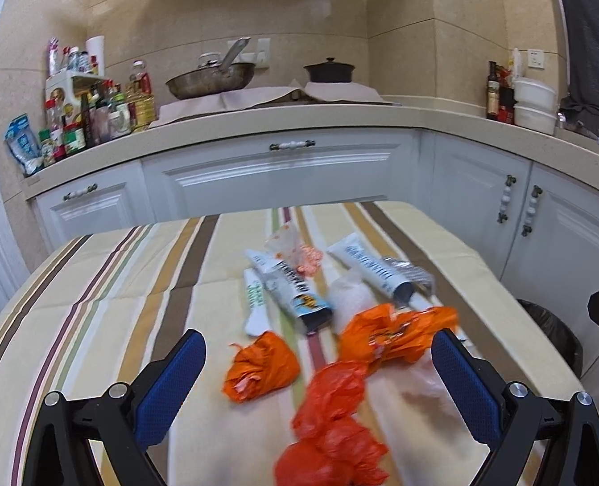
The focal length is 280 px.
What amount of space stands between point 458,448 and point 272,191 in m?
0.69

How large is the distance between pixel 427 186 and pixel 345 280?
27.85 inches

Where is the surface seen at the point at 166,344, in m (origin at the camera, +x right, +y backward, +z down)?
(-0.127, -0.225, 0.093)

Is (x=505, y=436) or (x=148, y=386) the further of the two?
(x=148, y=386)

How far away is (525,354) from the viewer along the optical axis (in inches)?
6.68

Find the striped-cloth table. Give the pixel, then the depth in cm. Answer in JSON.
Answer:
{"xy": [95, 307], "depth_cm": 27.2}

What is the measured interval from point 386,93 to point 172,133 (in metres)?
0.92

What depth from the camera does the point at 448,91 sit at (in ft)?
2.52

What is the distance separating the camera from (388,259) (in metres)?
0.31

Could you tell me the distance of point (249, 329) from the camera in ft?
0.76

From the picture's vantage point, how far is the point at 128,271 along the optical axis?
0.34m

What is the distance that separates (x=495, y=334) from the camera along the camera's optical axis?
198 mm

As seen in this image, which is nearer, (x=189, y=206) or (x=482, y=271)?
(x=482, y=271)

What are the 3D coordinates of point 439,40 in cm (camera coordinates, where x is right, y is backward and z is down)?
(46.3, -66.9, -71.5)

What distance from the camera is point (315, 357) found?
208 millimetres

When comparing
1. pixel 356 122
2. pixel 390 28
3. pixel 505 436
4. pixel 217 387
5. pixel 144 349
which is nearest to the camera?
pixel 505 436

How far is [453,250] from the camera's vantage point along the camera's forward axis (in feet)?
1.09

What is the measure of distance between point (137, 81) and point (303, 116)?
25.82 inches
